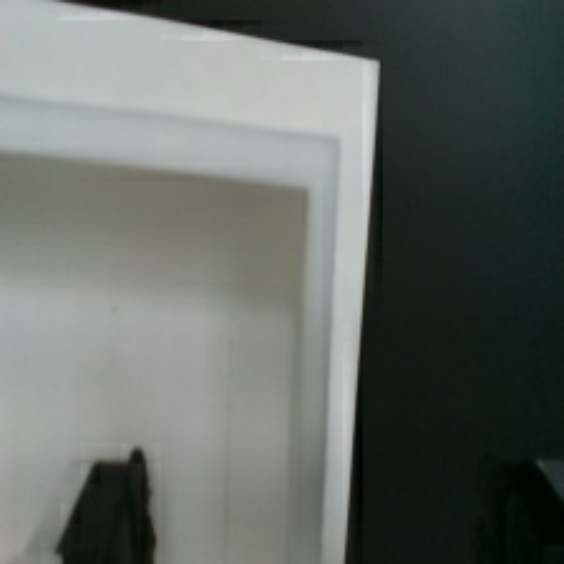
Input: What's the distance from my viewpoint to pixel (197, 81)?
(A) 141 millimeters
(B) 66 millimeters
Output: A
Input: At what distance from the camera does pixel (361, 439) appear?
(A) 68 millimeters
(B) 300 millimeters
(C) 183 millimeters
(D) 111 millimeters
Output: C
Input: How far into the scene is pixel (341, 220), counting from the camera?
(A) 537 millimeters
(B) 349 millimeters
(C) 147 millimeters
(D) 226 millimeters
Output: C
